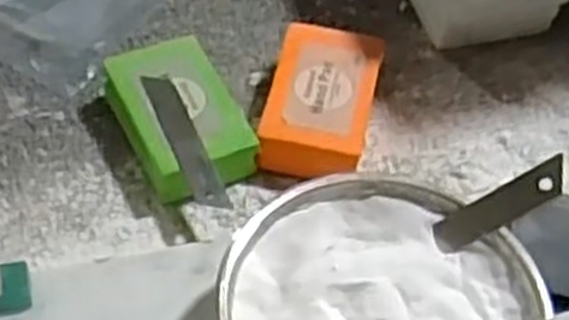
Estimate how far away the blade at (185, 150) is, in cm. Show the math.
Endpoints: (152, 77), (216, 207)
Real size ≈ 8.1 cm
Apparent size = √((216 - 152)² + (207 - 77)²) = 145 px
Focal length ≈ 900 px
Depth = focal length × real size / apparent size = 900 × 8.1 / 145 = 50.3 cm
